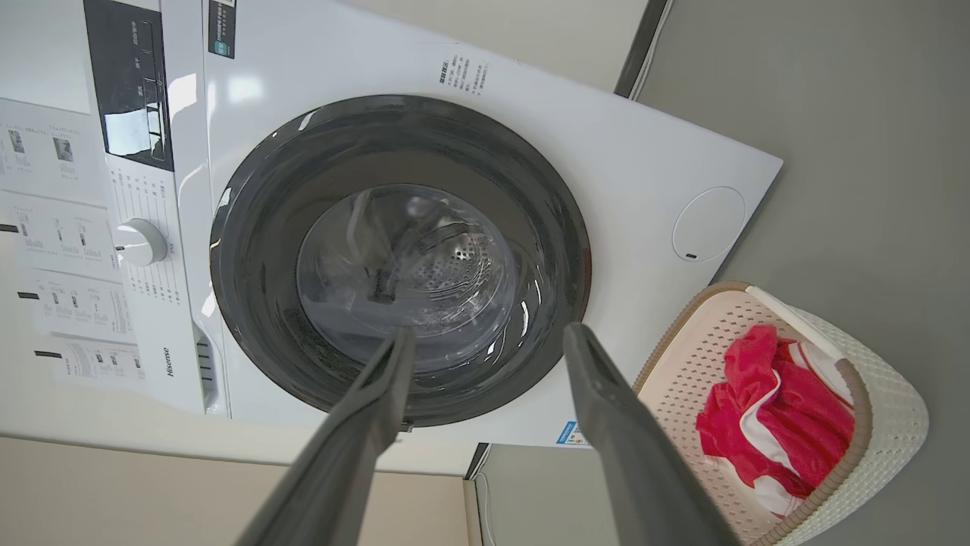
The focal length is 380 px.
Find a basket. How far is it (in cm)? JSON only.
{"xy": [732, 305], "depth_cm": 44.6}
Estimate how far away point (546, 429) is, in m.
0.708
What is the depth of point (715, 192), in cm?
50.3
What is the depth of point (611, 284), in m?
0.555
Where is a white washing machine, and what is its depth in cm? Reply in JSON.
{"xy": [375, 183], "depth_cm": 43.1}
